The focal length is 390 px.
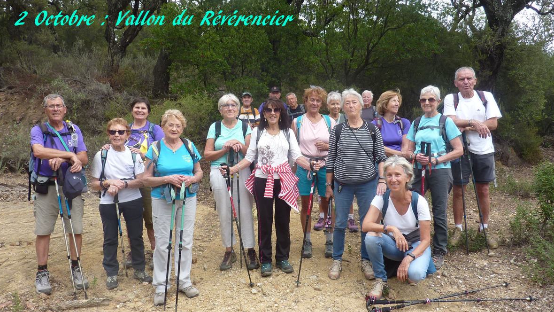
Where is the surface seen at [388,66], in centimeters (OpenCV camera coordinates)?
(412, -330, 1441)

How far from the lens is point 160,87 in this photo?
1280 centimetres

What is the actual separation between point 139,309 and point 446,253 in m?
3.64

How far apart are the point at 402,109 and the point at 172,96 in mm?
8543

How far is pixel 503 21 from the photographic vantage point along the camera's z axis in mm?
13118

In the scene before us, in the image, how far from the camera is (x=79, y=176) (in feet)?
13.5

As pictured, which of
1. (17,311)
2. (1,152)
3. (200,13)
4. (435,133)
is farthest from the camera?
(200,13)

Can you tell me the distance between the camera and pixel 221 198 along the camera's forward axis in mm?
4526

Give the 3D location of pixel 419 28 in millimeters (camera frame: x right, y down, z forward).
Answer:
(4809, -4273, 13066)

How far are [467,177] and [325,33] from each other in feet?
29.0

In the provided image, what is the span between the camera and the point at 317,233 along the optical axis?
5.94 metres

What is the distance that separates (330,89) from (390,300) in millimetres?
9597

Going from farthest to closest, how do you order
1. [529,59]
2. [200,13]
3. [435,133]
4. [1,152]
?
[529,59]
[200,13]
[1,152]
[435,133]

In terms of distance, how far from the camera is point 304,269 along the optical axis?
464cm

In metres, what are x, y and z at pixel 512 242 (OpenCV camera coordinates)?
(3.12, 1.15, 5.14)

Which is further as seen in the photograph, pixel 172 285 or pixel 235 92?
pixel 235 92

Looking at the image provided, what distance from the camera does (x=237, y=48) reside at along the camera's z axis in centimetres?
1067

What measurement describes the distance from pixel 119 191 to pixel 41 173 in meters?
0.77

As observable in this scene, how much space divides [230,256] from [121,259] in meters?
1.51

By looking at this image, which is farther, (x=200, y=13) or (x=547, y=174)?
(x=200, y=13)

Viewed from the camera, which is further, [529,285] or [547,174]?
[547,174]

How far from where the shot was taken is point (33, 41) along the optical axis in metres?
15.0

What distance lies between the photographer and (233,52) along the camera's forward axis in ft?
34.9
